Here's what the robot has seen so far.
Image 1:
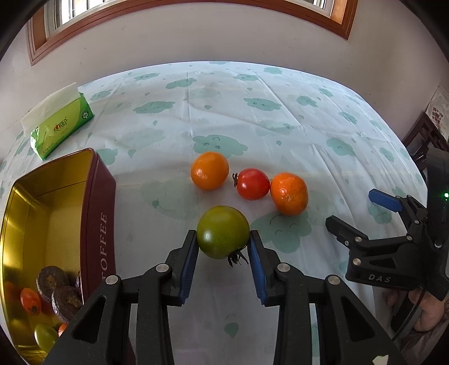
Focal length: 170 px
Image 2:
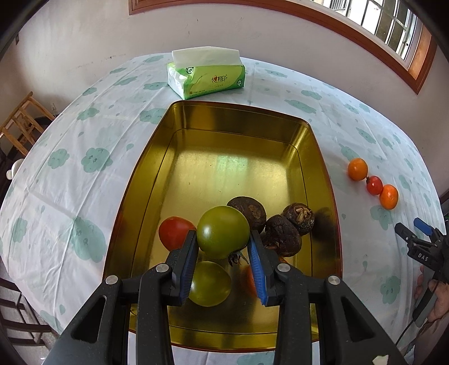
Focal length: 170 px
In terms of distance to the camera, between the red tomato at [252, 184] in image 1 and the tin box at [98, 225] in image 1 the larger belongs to the red tomato.
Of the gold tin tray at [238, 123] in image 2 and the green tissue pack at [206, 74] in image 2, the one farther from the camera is the green tissue pack.
